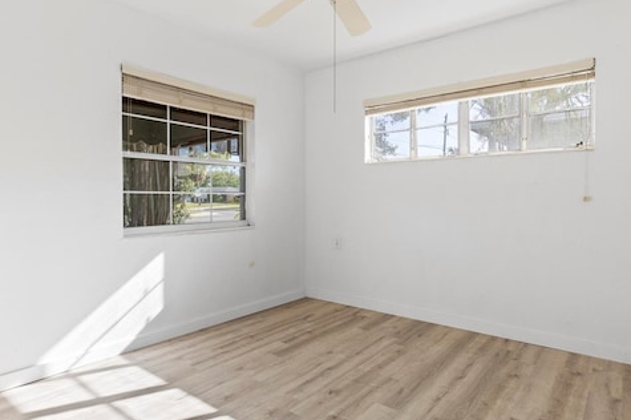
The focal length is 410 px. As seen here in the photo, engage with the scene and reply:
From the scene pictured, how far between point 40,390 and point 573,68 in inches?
170

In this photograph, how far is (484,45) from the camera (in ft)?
11.7

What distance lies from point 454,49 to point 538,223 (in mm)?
1689

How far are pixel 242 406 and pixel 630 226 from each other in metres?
2.93

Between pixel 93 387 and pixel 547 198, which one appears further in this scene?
pixel 547 198

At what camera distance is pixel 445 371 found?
9.24 feet

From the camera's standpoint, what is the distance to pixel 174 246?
3433 mm

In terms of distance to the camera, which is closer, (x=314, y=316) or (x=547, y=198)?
(x=547, y=198)

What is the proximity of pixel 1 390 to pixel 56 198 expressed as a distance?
1.23 m

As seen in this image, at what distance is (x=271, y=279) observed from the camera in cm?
441

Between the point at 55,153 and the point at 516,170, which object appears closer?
the point at 55,153

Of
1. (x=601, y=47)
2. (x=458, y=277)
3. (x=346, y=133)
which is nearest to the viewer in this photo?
(x=601, y=47)

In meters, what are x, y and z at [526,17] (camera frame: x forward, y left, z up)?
(3.37, -1.70, 1.55)

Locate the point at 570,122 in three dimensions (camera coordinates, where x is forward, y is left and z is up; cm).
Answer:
(327, -199, 68)

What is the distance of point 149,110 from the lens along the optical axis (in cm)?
335

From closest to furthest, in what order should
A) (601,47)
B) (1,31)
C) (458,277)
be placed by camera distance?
(1,31) → (601,47) → (458,277)

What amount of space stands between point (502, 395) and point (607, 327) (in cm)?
121

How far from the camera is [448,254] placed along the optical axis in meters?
3.81

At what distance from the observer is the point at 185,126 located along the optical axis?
3617mm

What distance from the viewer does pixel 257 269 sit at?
4.23 meters

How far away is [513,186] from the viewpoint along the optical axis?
3.47 m

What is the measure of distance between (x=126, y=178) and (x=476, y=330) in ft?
10.7

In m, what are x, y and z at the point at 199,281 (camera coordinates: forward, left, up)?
(3.65, 1.06, -0.65)
